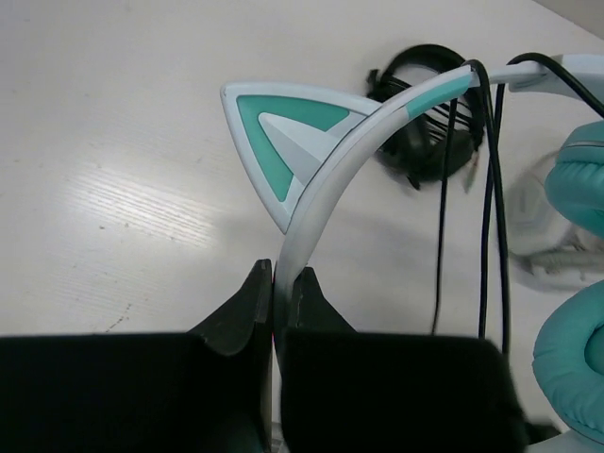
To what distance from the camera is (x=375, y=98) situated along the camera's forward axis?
18.20 inches

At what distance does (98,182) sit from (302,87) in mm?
368

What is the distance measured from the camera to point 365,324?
47.8 cm

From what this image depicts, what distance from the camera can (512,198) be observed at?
514mm

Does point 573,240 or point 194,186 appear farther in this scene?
point 573,240

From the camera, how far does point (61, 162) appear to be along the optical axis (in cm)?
40.3

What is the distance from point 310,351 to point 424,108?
0.104m

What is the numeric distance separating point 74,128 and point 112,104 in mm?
50

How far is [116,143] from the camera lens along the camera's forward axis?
418 millimetres

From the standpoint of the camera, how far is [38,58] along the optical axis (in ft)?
1.322

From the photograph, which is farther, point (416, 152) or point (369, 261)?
point (369, 261)

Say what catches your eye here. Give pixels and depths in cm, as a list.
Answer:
- teal-centred cat ear (278, 127): 12.3 cm
- headphones (578, 179): 14.0 cm
- table (123, 142): 41.9 cm
- ear cups (576, 354): 15.2 cm

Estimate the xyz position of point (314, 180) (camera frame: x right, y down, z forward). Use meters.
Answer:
(0.004, -0.016, 0.122)

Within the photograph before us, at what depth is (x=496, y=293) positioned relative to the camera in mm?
529

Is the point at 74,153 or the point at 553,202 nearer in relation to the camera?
the point at 553,202

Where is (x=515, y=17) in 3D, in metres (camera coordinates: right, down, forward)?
(0.331, -0.329, 0.567)

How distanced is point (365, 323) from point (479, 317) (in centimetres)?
17.2

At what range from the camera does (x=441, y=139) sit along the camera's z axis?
456 mm
